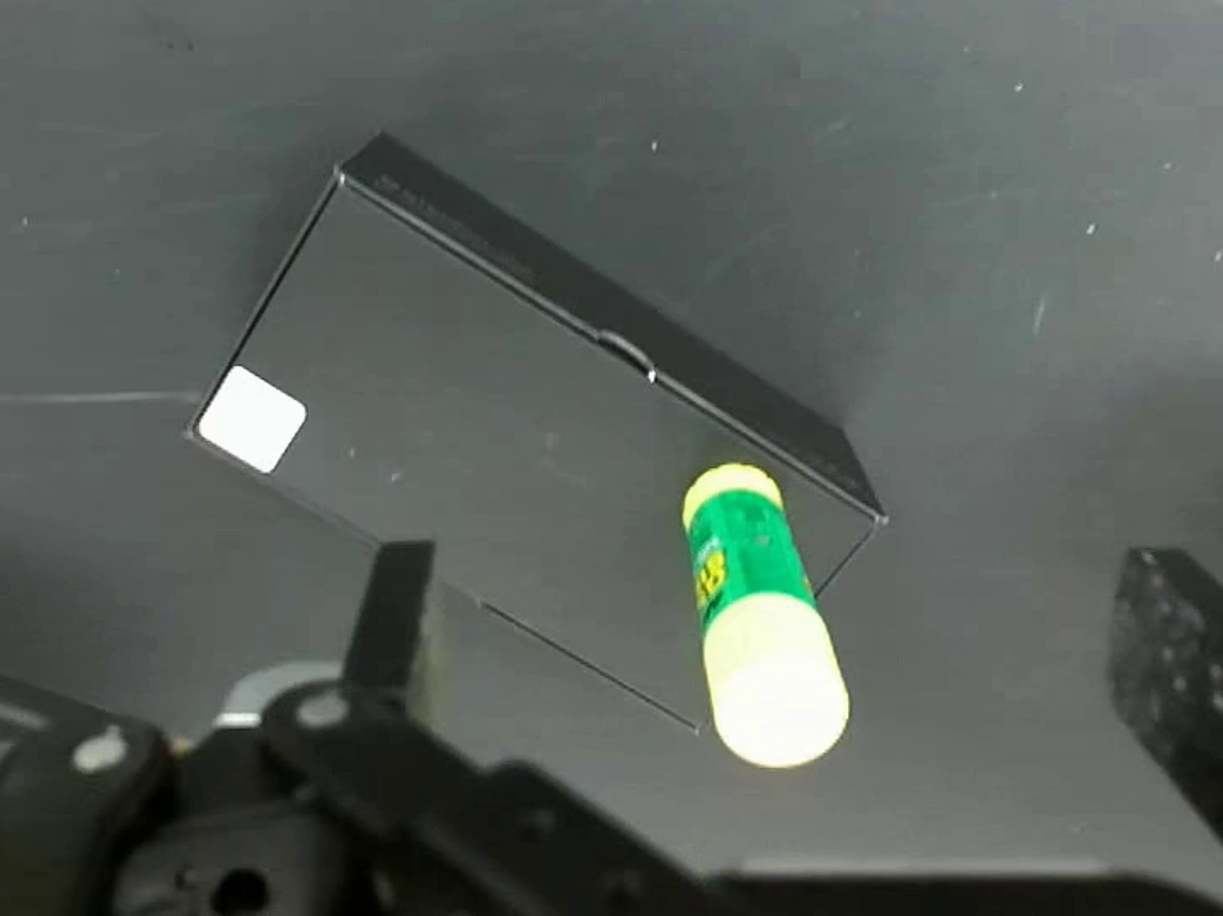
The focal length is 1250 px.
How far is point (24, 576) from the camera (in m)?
0.503
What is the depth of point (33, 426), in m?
0.477
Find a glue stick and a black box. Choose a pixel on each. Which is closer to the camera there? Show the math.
Glue stick: pixel (780, 698), depth ≈ 27.9 cm
Black box: pixel (462, 392), depth ≈ 37.9 cm
Comparison: 27.9 < 37.9
Closer: glue stick
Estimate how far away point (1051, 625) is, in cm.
48.9
